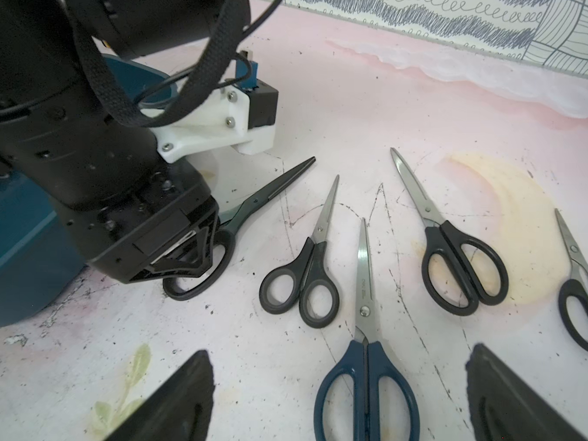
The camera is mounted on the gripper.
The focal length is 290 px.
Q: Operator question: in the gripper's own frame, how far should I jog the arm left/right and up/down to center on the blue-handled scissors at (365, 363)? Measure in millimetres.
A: Move 19 mm to the right and 105 mm down.
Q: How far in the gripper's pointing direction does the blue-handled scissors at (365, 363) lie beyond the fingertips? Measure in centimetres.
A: The blue-handled scissors at (365, 363): 7.5 cm.
